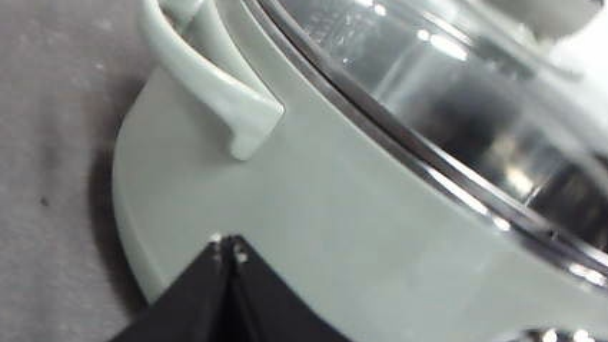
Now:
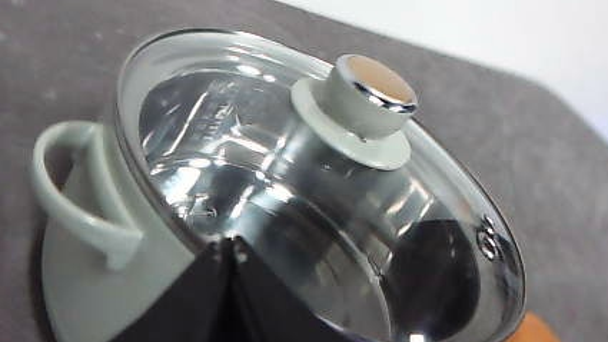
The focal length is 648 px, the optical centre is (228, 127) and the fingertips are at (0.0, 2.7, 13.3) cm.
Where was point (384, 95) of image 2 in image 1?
out of view
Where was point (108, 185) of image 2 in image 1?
[231, 50]
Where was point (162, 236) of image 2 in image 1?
[313, 108]
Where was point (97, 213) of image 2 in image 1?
[226, 72]
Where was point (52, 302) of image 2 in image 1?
[129, 216]
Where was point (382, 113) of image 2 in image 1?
out of view
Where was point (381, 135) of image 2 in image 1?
[560, 32]
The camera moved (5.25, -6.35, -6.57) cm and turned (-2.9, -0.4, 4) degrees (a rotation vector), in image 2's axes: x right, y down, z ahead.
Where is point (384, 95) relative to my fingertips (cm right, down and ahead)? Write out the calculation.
Match in image 1: out of view, so can't triangulate
Estimated depth ≈ 30.8 cm
Right of the camera = (x − centre x) × depth ÷ focal length = (384 − 228) × 30.8 ÷ 648 = 7.4 cm
Down from the camera = (y − centre y) × depth ÷ focal length = (95 − 127) × 30.8 ÷ 648 = -1.5 cm
From the fingertips = (right, down, depth) − fingertips = (7.4, -1.5, 30.8) − (0.0, 2.7, 13.3) = (7.4, -4.2, 17.5) cm
If I closed now, would that point be between the fingertips? no
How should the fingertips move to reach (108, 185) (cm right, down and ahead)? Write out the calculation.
Match in image 1: (231, 50)
Lens distortion: small
Without the rotation = (231, 50) rotated by (2.9, 0.4, -4) degrees = (229, 16)
Disparity in y = 16 − 185 = -169 px
Pixels from centre = 16 − 127 = -111 px
Depth = (focal length × move down − pixels from centre × move ahead) ÷ disparity = (648 × (-6.35) − (-111) × (-6.57)) ÷ (-169) = (-4114.8 − 729.27) ÷ (-169) = -4844.07 ÷ (-169) = 28.7 cm
Right of the camera = (x − centre x) × depth ÷ focal length = (108 − 228) × 28.7 ÷ 648 = -5.3 cm
Down from the camera = (y − centre y) × depth ÷ focal length = (185 − 127) × 28.7 ÷ 648 = 2.6 cm
From the fingertips = (right, down, depth) − fingertips = (-5.3, 2.6, 28.7) − (0.0, 2.7, 13.3) = (-5.3, -0.1, 15.4) cm
If I closed now, would that point be between the fingertips? no
